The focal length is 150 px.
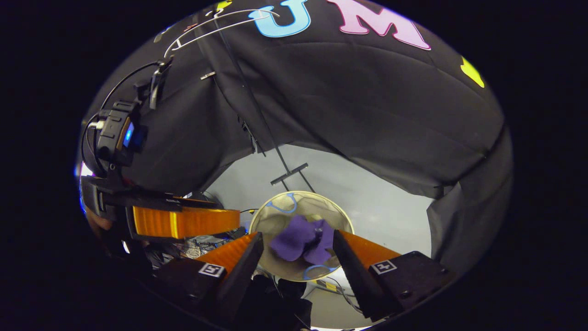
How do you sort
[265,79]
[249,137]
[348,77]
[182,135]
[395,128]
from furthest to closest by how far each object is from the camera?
[249,137] > [182,135] > [265,79] > [395,128] > [348,77]

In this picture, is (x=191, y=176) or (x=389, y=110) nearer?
(x=389, y=110)

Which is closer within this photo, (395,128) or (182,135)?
(395,128)

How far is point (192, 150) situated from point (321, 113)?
0.947 metres

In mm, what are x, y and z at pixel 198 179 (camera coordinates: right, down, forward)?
(-872, 114, 1115)

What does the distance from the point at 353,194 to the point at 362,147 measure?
0.946 ft

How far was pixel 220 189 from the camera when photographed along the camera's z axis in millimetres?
1248

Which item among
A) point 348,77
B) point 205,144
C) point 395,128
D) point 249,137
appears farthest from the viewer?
point 249,137

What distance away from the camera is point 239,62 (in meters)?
0.578

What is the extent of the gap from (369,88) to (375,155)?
0.403 metres

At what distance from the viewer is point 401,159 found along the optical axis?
1.973ft

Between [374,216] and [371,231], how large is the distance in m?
0.093

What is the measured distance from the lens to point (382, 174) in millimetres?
727

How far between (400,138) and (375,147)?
154mm

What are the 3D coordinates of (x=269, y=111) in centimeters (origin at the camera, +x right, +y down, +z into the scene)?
(-17.0, -42.8, 89.2)

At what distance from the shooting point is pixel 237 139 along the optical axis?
111.2 centimetres

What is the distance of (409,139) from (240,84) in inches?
38.71

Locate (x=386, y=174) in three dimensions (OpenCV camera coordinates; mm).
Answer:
(508, 33, 707)

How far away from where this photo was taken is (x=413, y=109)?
0.375m

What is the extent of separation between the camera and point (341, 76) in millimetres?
445

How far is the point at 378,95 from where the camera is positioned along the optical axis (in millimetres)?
430

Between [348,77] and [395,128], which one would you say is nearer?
[348,77]

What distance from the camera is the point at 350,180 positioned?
79.2 centimetres
